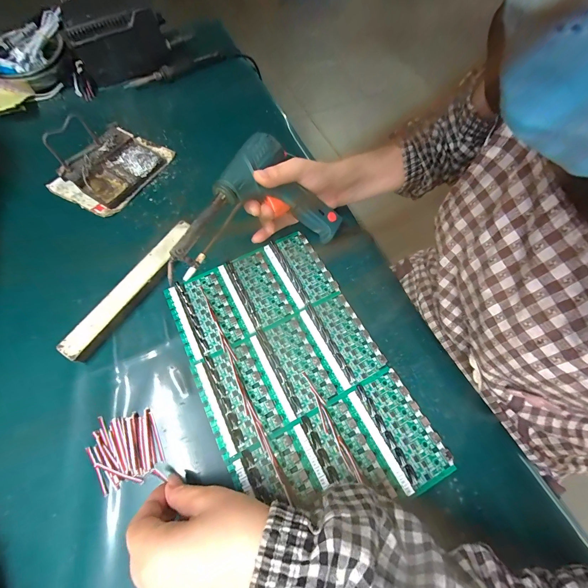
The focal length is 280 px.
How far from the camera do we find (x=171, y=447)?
0.278m

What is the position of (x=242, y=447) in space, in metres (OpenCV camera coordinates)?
(-0.049, 0.147, 0.271)

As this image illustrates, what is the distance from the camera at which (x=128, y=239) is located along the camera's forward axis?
38.3 cm

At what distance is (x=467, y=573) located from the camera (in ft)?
0.597

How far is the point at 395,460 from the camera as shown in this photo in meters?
0.263

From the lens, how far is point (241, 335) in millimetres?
321

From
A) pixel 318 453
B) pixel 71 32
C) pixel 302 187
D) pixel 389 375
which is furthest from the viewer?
pixel 71 32

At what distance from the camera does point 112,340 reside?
0.319 m

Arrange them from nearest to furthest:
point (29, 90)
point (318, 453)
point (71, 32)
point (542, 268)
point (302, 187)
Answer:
1. point (542, 268)
2. point (318, 453)
3. point (302, 187)
4. point (71, 32)
5. point (29, 90)

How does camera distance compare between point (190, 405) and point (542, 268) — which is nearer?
point (542, 268)

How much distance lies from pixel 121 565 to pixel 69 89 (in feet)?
2.293

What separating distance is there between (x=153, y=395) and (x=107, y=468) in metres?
0.069

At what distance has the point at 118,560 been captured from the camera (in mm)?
241

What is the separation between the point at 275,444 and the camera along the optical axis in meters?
0.274

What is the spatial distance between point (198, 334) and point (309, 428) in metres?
0.156

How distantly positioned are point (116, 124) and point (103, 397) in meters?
0.438

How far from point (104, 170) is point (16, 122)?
22.0 cm

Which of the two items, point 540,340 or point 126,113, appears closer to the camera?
point 540,340

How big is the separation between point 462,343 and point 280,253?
23.1cm

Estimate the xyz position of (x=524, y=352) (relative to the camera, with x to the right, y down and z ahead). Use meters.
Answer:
(0.169, 0.043, 0.208)

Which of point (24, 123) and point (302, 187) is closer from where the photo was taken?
point (302, 187)

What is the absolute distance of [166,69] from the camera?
50.8cm

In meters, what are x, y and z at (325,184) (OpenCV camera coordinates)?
(0.038, -0.135, 0.348)
